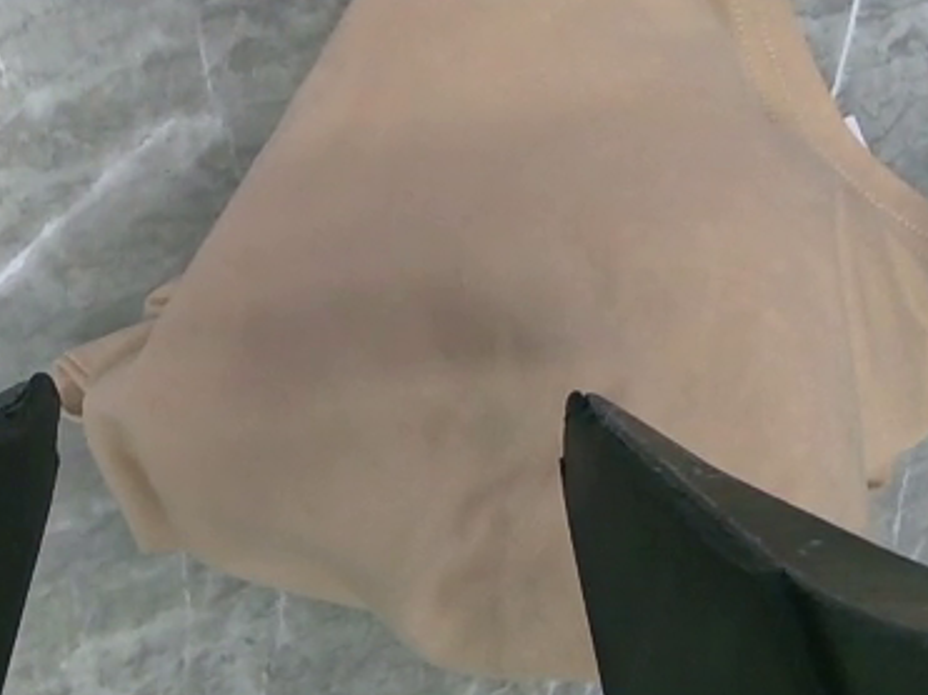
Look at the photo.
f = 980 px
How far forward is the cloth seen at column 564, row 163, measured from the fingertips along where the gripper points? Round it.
4 inches.
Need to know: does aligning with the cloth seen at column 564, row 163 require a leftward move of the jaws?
Nope.
